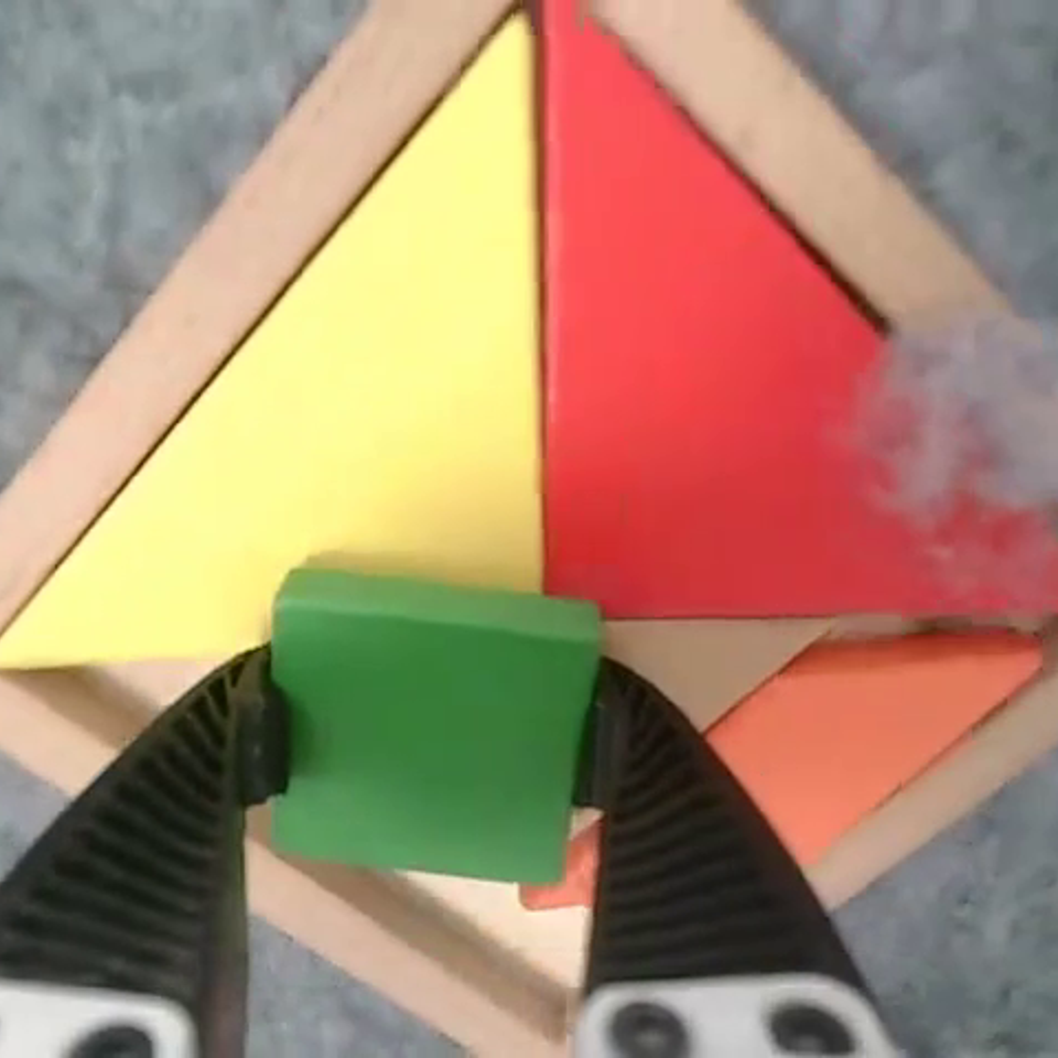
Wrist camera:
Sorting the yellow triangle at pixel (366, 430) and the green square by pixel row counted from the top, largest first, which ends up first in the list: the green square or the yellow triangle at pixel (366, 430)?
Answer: The green square.
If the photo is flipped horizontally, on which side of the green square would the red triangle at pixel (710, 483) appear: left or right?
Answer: Left.
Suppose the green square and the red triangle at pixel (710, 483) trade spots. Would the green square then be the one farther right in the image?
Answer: Yes.
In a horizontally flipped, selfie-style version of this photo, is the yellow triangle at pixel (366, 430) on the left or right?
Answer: Right.
